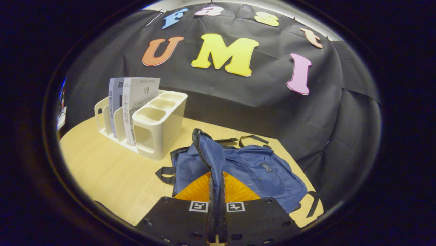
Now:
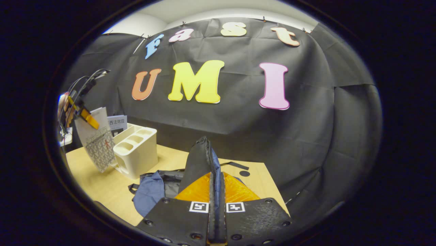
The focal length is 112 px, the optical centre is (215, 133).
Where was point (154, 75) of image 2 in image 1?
[174, 42]
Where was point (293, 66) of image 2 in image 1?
[315, 63]
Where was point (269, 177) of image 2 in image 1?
[286, 151]
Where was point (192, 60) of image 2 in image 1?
[224, 34]
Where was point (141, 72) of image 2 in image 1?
[157, 39]
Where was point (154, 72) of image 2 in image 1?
[174, 40]
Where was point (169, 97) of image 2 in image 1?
[193, 64]
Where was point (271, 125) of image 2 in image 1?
[292, 105]
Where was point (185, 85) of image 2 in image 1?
[214, 55]
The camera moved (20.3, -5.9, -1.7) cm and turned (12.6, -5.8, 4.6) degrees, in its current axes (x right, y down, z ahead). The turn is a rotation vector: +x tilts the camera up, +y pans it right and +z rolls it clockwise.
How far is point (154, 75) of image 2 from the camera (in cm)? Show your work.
Match in image 1: (174, 42)
Lens distortion: too large to triangulate
Depth by eye: about 67.3 cm
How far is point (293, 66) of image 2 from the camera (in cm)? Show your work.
Match in image 1: (315, 63)
Lens distortion: too large to triangulate
Depth by eye: about 40.5 cm
